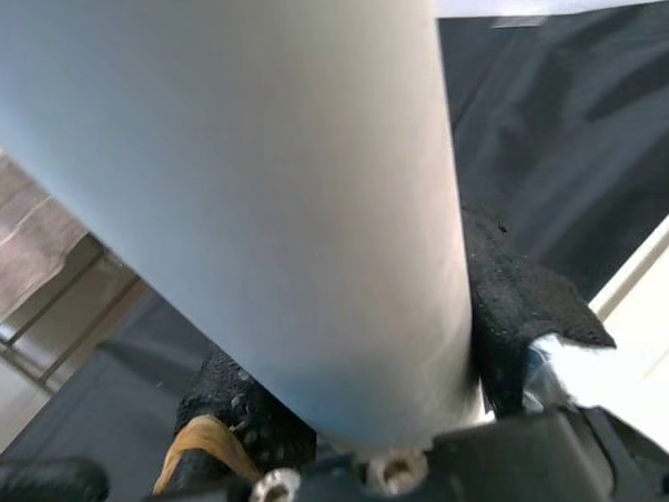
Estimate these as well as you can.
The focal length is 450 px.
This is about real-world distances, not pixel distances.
how far between the point at [216, 472] and the point at [415, 363]
Around 33 mm.
How far away does the point at [352, 284] sit from the point where this was shot?
Looks like 62 mm.
What distance separates the point at [419, 238] from the camera?
It's 64 mm away.
If you measured straight from the point at [419, 238] to the point at [352, 284] with a ruler, what would you get?
Around 12 mm.
